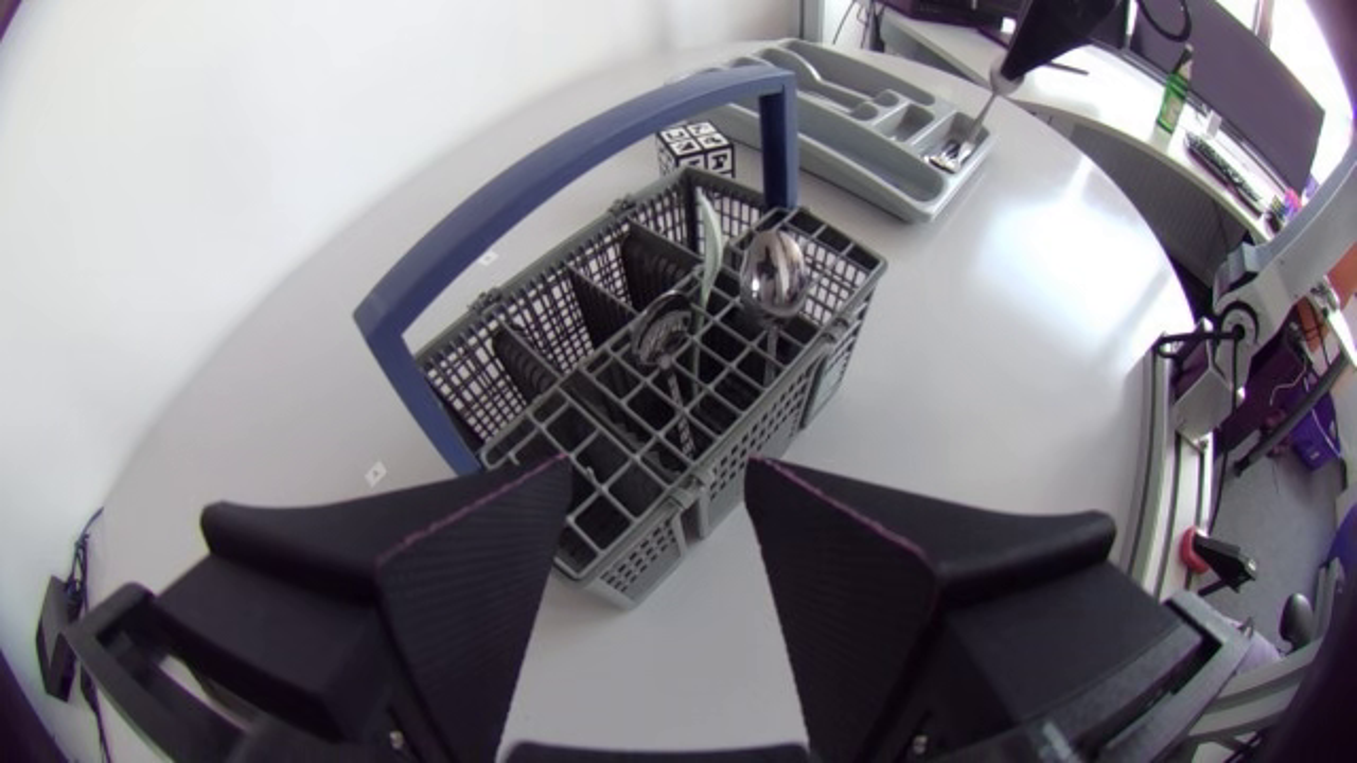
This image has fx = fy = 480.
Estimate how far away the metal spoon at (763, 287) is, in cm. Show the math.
True span ≈ 2.9 cm
Opposite edges: (740, 276), (800, 307)
Span in the image = √((800 − 740)² + (307 − 276)²) = 68 px
Depth = focal length × true span / span in the image = 480 × 2.9 / 68 = 20.5 cm
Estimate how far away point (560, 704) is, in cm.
21.6
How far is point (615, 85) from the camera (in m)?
0.688
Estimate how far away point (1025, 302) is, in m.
0.350
